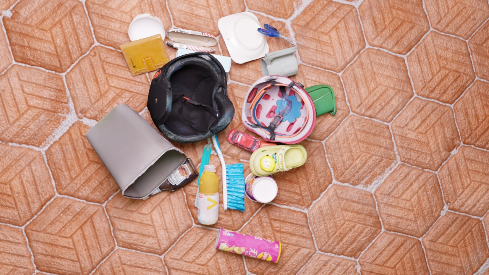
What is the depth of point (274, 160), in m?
1.045
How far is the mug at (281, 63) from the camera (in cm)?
114.7
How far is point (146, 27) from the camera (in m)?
1.079
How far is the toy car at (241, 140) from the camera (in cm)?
114.5
